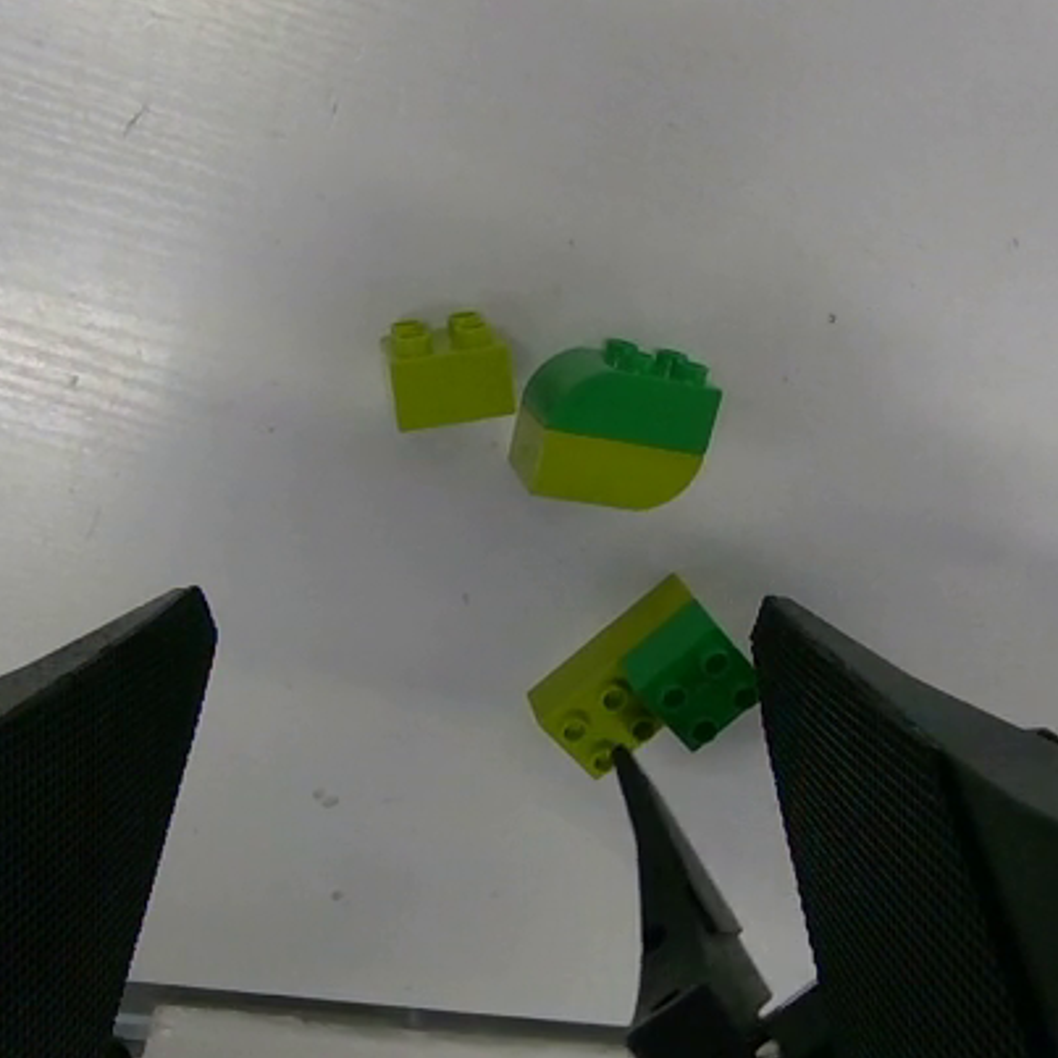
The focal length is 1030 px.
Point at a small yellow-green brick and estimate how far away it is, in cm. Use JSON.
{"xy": [447, 371], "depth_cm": 26.6}
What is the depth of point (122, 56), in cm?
25.4
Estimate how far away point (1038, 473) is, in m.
0.35
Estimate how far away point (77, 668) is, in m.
0.11
